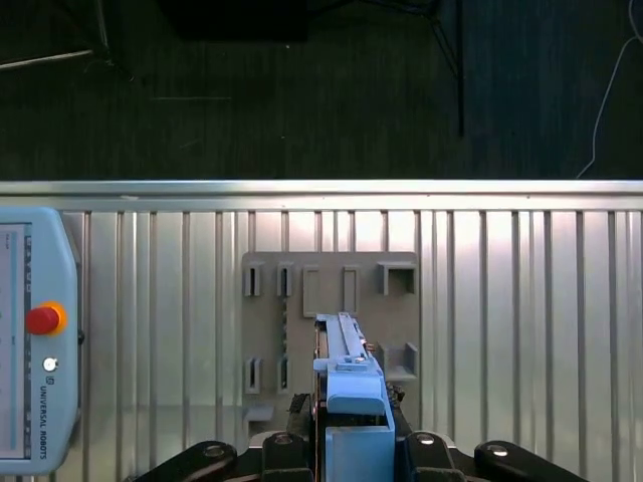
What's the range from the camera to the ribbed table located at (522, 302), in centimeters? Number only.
47.8
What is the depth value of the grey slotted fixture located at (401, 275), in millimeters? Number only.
468
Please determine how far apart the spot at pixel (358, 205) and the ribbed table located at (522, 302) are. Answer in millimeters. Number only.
231
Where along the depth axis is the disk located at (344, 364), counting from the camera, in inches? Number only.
5.8
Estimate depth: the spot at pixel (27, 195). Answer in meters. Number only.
0.470
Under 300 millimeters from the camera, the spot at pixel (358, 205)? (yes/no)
No.
